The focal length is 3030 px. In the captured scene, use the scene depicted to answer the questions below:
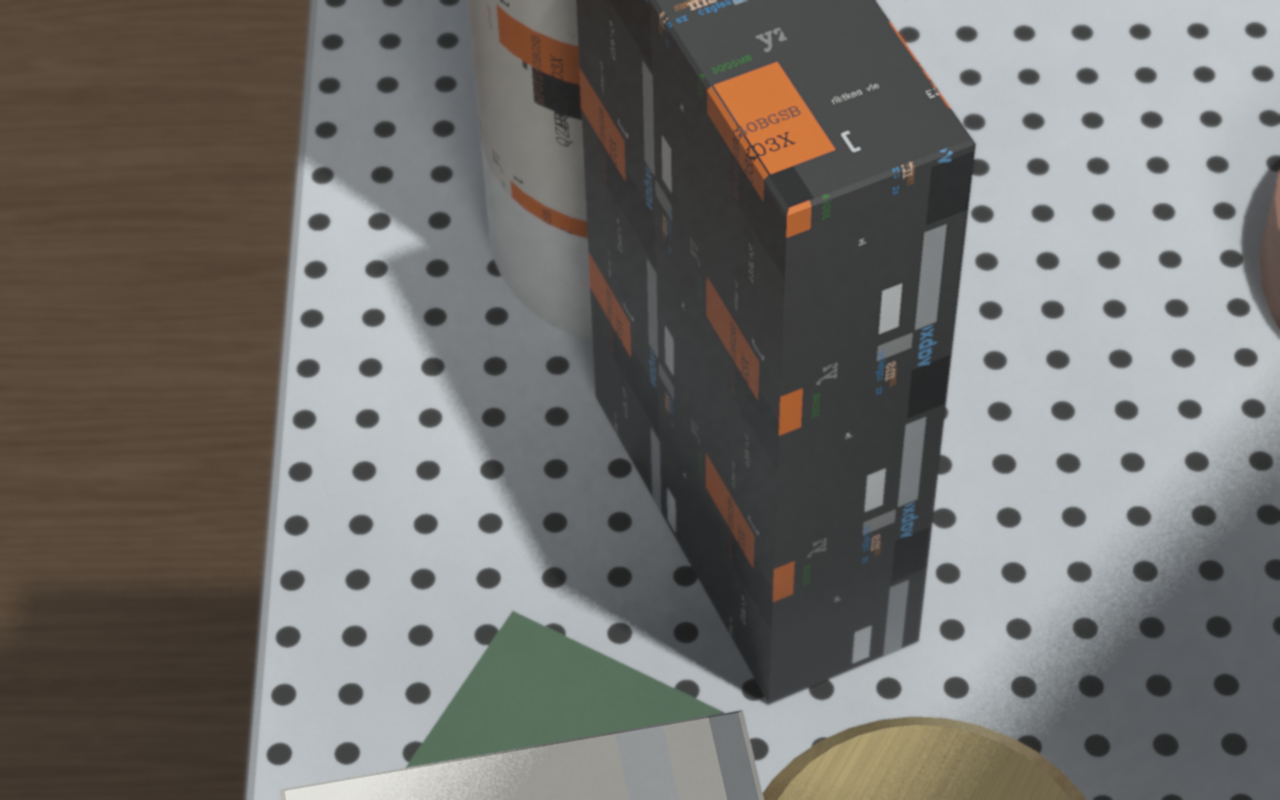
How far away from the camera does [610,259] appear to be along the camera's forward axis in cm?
65.8

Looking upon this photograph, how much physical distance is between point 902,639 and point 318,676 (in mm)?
131

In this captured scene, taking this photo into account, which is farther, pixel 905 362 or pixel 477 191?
pixel 477 191

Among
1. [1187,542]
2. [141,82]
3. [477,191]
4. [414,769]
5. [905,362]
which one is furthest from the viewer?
[141,82]

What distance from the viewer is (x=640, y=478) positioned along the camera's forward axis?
707 millimetres

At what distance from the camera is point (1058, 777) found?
0.52 m

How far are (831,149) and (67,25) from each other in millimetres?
1454

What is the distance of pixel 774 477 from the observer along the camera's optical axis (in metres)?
0.60

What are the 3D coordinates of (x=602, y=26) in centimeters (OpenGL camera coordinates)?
(-0.7, 7.4, -59.6)

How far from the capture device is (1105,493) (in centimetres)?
70.2

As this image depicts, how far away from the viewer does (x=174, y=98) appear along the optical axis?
1.89 metres

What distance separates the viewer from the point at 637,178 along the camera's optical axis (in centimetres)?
61.3

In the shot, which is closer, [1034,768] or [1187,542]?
[1034,768]

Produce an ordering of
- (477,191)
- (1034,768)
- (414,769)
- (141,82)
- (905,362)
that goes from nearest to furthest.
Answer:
1. (414,769)
2. (1034,768)
3. (905,362)
4. (477,191)
5. (141,82)

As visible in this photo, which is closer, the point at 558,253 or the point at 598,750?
the point at 598,750

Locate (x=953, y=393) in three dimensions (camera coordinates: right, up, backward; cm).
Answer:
(7.5, 0.2, -71.9)

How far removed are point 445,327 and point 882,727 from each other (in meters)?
0.23

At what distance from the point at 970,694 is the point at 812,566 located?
63 mm

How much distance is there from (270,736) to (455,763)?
24.3 centimetres

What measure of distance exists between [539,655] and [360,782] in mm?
206

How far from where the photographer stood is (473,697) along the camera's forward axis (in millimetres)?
632

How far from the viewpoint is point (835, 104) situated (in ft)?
1.78

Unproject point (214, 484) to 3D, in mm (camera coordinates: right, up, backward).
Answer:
(-241, -48, -1717)
